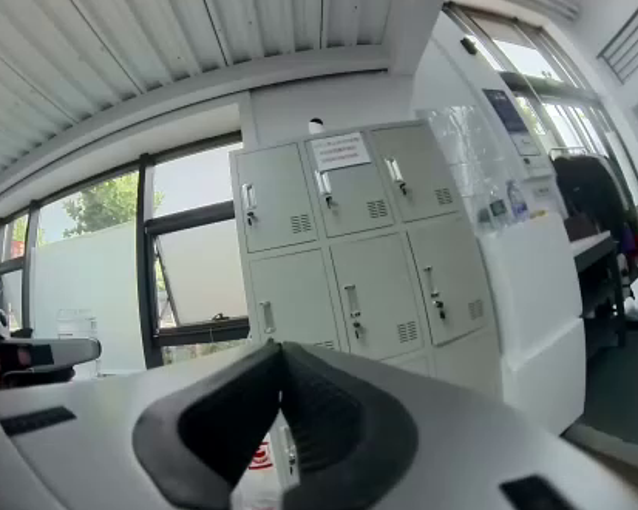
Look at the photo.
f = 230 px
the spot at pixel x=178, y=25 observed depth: 0.9 m.
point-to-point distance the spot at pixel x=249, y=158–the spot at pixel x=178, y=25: 1.2 m.
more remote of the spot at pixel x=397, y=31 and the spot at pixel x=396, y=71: The spot at pixel x=396, y=71.
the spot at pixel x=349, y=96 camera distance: 1.5 m.
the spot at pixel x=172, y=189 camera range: 1.6 m.
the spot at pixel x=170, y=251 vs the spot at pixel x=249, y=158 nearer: The spot at pixel x=249, y=158.
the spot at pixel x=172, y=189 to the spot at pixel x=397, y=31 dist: 2.1 m.
